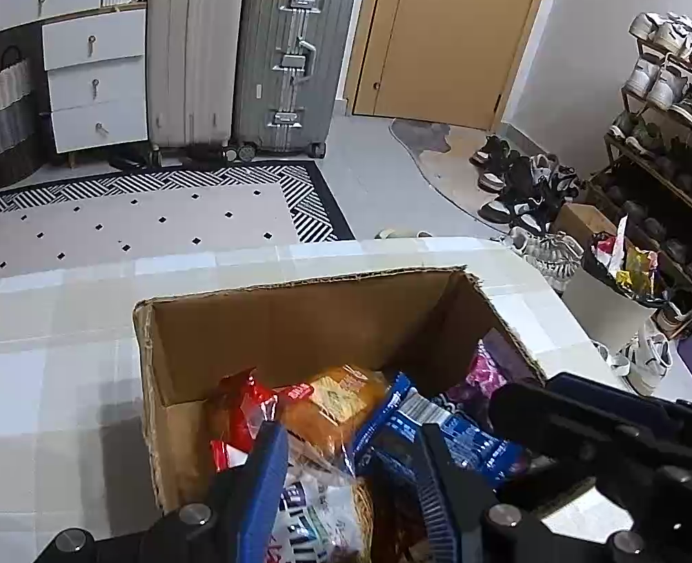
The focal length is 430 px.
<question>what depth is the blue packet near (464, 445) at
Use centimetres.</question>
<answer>22.8 centimetres</answer>
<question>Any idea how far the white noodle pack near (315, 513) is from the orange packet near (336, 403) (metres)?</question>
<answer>0.072 metres</answer>
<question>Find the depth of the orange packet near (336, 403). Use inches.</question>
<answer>9.9 inches</answer>
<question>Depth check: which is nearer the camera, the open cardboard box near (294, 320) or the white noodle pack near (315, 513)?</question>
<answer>the white noodle pack</answer>
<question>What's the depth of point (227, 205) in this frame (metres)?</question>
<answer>1.463 metres</answer>
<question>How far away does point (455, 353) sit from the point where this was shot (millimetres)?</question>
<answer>296 millimetres</answer>
